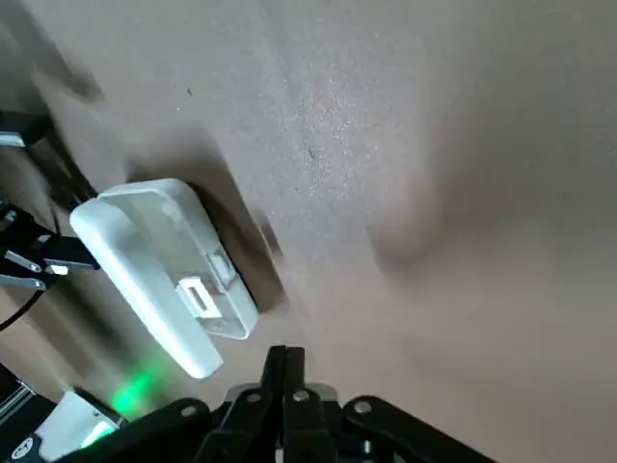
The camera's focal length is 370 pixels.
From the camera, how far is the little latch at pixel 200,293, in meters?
The camera is 0.221m from the little latch at pixel 200,293.
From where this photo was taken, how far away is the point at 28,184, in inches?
Roughly 11.5in from the viewpoint.
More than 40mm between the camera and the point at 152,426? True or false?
true
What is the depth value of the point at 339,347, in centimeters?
Maybe 22.4cm.
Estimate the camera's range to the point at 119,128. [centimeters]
19.9cm, roughly.
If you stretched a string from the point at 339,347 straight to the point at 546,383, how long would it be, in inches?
Around 4.1in.
